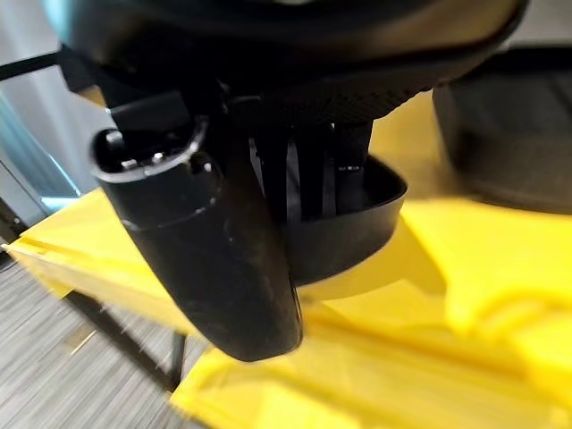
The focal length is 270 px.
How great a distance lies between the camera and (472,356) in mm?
90

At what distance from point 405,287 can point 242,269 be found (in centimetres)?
8.1

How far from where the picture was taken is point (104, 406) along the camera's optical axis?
707mm

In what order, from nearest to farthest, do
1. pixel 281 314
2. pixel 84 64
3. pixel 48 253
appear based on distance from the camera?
pixel 84 64 → pixel 281 314 → pixel 48 253

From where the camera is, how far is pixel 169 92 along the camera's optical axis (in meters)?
0.049

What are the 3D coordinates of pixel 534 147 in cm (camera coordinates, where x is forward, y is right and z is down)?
(12.1, 11.4, -3.4)

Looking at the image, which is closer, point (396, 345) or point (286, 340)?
point (286, 340)

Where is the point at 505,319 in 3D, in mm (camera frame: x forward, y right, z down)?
(91, 75, 33)

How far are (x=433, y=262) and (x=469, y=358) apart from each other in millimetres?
41

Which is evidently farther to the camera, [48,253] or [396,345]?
[48,253]

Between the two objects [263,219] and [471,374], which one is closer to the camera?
[263,219]

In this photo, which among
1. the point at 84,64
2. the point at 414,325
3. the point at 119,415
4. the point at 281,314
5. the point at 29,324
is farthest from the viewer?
the point at 29,324

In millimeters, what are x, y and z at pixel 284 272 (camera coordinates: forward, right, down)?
(70, 0, 13)

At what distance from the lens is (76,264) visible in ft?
0.750

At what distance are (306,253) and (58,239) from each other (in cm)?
29.5

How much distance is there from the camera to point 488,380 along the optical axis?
88 mm

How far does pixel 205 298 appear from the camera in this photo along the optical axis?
0.208 feet

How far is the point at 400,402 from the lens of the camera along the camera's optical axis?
0.102m

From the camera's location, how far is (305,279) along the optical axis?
8.8 centimetres

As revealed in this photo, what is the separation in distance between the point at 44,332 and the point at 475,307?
4.304 ft

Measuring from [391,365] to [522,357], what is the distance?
4.0cm

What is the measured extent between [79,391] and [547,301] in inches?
40.88

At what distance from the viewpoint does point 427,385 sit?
0.317ft
